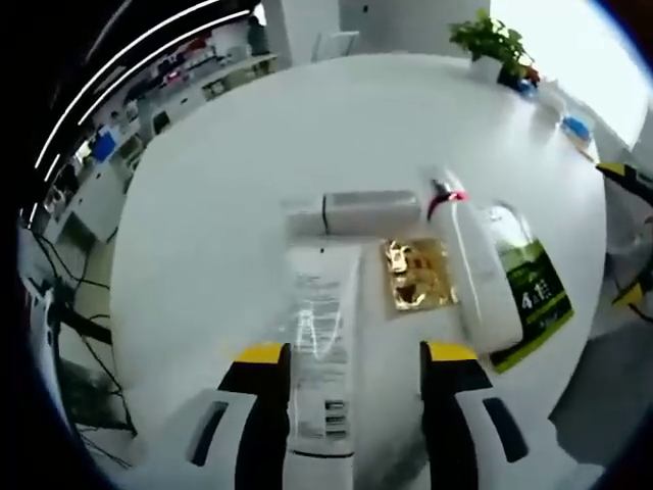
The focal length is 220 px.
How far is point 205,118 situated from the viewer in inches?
17.29

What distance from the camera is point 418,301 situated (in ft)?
0.52

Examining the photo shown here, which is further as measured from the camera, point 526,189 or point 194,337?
point 526,189

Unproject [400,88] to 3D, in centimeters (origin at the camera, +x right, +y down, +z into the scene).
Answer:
(12.7, -39.3, 40.1)

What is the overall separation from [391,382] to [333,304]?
70 mm

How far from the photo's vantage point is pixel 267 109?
1.239 ft

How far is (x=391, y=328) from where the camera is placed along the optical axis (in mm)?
151

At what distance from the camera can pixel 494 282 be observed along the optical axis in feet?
0.40

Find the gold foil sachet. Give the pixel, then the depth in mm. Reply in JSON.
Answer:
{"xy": [416, 273], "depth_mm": 168}

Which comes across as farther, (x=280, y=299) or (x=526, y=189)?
(x=526, y=189)

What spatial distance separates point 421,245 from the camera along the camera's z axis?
7.09 inches

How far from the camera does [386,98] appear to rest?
0.36 m

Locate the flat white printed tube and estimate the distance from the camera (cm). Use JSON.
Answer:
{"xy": [322, 336], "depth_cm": 12.9}

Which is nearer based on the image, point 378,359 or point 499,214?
point 378,359

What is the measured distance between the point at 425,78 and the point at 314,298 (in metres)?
0.71

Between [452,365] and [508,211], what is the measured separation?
0.21 metres

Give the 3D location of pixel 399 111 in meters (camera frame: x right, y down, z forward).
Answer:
(0.093, -0.250, 0.322)

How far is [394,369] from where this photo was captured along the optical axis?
13.6 centimetres

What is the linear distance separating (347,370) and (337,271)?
7.1cm
